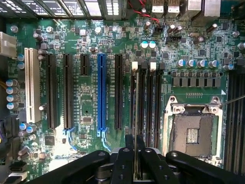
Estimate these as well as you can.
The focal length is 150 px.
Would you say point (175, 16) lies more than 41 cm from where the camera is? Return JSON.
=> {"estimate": false}
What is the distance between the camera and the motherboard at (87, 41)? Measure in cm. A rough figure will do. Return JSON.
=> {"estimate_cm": 18}
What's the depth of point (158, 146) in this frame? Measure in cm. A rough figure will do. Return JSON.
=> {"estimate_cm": 19}
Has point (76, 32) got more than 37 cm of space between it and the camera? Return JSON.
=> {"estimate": false}
